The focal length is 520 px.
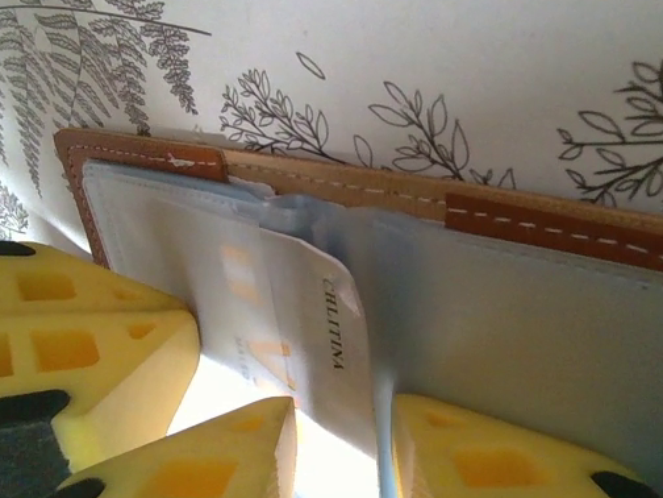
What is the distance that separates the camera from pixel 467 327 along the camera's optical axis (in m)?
0.075

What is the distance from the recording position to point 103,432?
84mm

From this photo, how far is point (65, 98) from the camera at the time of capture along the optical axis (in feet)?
0.396

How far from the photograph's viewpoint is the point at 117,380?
87mm

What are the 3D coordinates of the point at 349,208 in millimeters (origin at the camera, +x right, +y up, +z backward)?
(3, 6, -80)

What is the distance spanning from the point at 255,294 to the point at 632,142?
67 millimetres

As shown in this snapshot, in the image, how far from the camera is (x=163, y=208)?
106 mm

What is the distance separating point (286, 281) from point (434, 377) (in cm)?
3.0

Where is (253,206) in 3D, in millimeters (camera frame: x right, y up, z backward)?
(-13, 7, -88)

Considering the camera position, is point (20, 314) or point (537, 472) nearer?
point (537, 472)

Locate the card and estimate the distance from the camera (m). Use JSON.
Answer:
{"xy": [295, 302], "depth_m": 0.092}

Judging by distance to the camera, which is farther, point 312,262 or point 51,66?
point 51,66

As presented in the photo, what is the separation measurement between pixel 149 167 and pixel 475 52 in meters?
0.073

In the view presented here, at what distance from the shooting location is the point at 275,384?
107 millimetres

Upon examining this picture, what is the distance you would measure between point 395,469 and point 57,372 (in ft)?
0.190

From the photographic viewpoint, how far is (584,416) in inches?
2.76

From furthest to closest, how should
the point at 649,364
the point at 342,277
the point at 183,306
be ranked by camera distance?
the point at 183,306
the point at 342,277
the point at 649,364

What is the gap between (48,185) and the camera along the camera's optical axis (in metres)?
0.148
